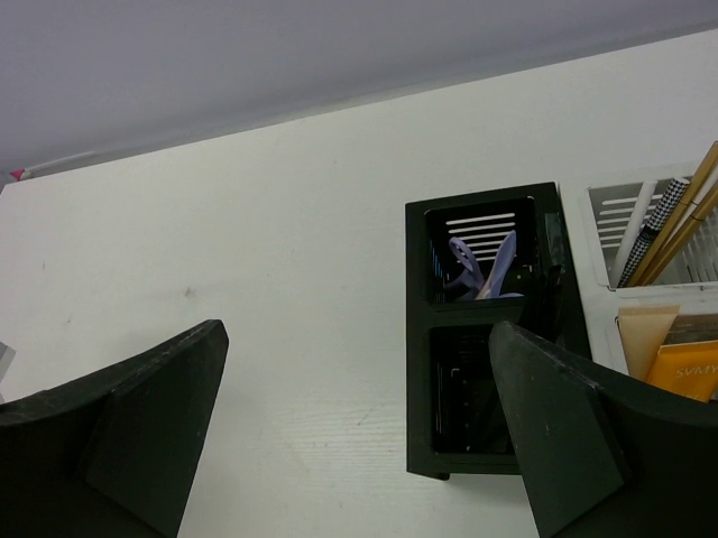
Query: Which one is more in the foreground, point (442,22) or the checkered pencil located at (656,230)?
A: the checkered pencil located at (656,230)
B: point (442,22)
Result: A
Query: Give me the range from the camera to the white holder located at (611,202).
A: 298 millimeters
B: 609 millimeters
Result: A
Query: Judging from the image, how far is the checkered pencil located at (656,230) from the white holder located at (611,202)?
A: 16 millimeters
B: 33 millimeters
C: 131 millimeters
D: 66 millimeters
Result: B
Query: What's the length of the vector from point (680,47) to point (127,427)?
A: 1792 millimeters
B: 1045 millimeters
C: 609 millimeters
D: 355 millimeters
Result: C
Query: Tell me if point (49,271) is nearer to the camera than 330 millimeters.
A: No
B: Yes
Result: A
Query: What's the z-distance of point (126,311) from the camera?
A: 369 millimeters
B: 559 millimeters
Result: B
Query: i need the depth for point (680,47)
A: 174 millimeters
B: 285 millimeters
C: 468 millimeters
Result: C
